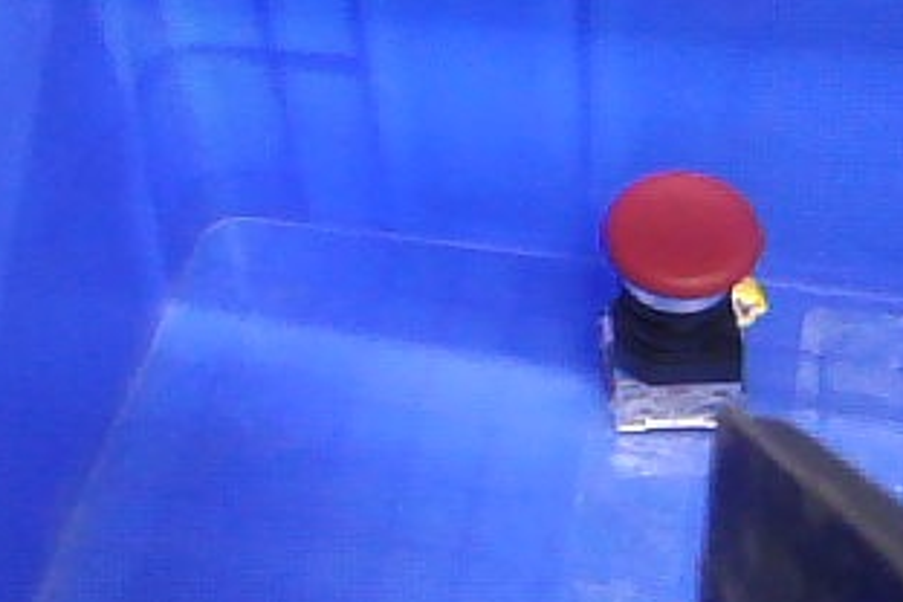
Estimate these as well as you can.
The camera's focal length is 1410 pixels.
Given that the red button won't move, must the blue crate at (x=186, y=232) go left or right to reach it?
right
Is the 0.02 meters finger gap too small to fit the red button?
yes
